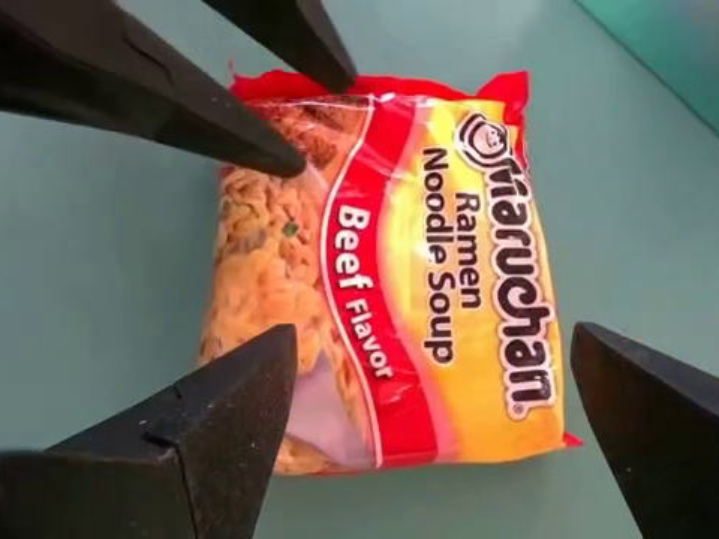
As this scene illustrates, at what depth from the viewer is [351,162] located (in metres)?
0.151

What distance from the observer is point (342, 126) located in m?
0.155

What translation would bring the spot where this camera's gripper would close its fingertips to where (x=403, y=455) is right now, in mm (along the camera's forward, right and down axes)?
(19, -8, 30)

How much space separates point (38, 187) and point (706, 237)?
252mm

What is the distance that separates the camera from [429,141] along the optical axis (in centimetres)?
15.4

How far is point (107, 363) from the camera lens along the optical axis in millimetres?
172

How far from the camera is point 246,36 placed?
8.20 inches

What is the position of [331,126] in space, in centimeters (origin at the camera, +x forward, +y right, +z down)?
(15.5, -0.8, -4.5)

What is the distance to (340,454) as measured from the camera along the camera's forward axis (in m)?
0.128

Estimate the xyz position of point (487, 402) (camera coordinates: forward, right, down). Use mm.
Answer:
(129, 35, 36)

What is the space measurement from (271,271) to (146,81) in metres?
0.057

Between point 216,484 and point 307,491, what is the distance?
3.78 inches

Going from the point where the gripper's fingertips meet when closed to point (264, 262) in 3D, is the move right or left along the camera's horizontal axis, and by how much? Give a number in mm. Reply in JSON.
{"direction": "left", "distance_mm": 46}

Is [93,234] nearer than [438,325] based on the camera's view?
No

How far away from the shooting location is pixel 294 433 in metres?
0.129

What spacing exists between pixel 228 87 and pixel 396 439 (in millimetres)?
153

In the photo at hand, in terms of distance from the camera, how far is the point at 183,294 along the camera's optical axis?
17.7cm

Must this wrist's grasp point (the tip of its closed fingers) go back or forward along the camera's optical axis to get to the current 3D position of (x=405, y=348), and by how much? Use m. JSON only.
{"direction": "forward", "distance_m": 0.026}

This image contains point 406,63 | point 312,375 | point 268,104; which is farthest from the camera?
point 406,63

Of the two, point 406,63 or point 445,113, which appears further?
point 406,63

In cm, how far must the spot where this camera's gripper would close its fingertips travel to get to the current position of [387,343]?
2.9

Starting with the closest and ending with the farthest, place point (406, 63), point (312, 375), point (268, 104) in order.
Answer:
point (312, 375), point (268, 104), point (406, 63)

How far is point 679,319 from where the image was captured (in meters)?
0.163

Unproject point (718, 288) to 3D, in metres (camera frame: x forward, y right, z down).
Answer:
(0.165, 0.130, 0.007)

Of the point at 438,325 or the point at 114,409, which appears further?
the point at 114,409

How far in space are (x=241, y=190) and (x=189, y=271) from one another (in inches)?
1.82

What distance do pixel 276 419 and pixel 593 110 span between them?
174 millimetres
